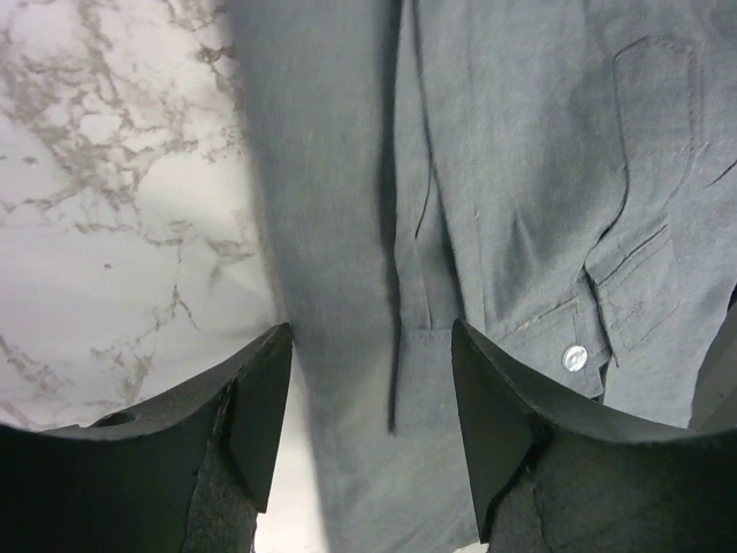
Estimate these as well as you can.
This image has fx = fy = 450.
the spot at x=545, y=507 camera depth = 6.9 cm
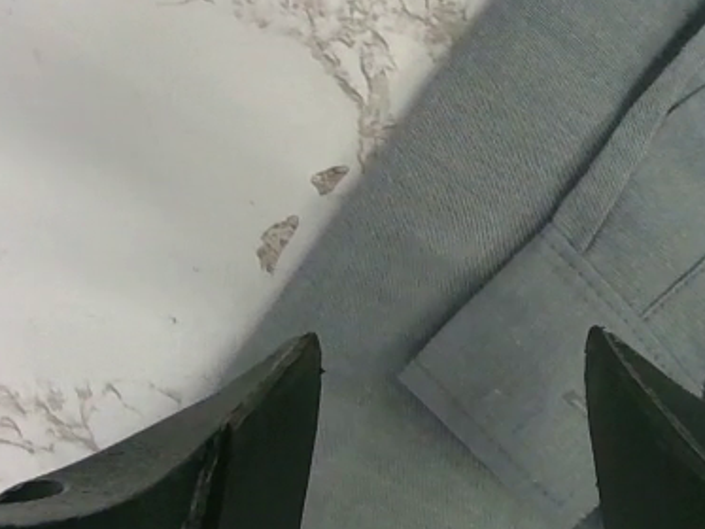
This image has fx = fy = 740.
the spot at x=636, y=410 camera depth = 10.3 cm
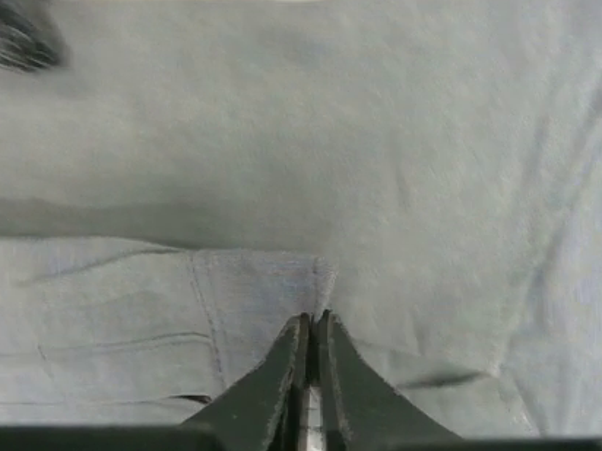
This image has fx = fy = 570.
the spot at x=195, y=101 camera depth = 18.8 cm
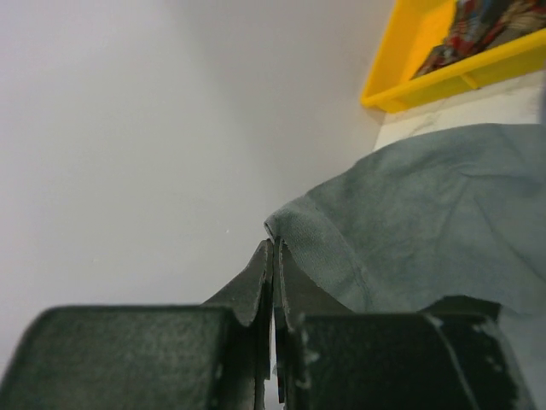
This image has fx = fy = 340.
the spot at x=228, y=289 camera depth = 9.1 cm
